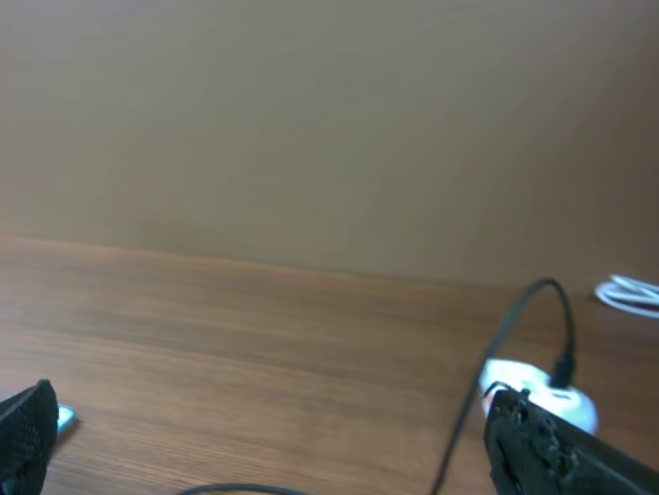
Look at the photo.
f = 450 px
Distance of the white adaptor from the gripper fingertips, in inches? 12.6
